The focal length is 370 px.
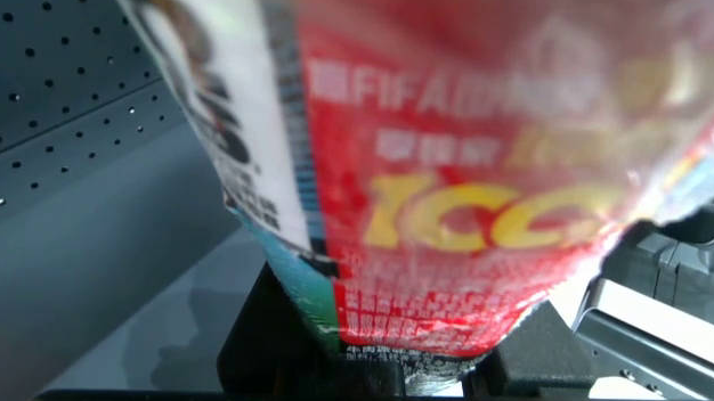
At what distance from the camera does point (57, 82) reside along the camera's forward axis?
11.51 inches

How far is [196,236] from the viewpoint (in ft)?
1.045

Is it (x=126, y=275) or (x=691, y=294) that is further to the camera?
(x=691, y=294)

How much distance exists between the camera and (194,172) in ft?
1.184

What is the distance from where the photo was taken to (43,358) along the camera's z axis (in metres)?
0.240

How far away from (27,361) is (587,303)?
50.8 centimetres

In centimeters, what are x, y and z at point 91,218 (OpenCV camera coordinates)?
(-22.6, 1.5, 31.1)

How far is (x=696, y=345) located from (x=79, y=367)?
55.2 centimetres

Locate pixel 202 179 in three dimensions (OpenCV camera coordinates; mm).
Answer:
(-149, -20, 358)

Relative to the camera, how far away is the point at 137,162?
0.354m

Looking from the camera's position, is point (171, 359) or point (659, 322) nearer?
point (171, 359)

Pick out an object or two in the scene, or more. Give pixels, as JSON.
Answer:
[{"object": "tube", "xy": [445, 188]}]

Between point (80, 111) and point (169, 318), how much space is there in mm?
194

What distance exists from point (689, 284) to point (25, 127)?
0.680m

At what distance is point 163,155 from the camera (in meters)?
0.366

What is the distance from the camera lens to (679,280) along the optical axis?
433mm

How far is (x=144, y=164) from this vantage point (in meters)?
0.355
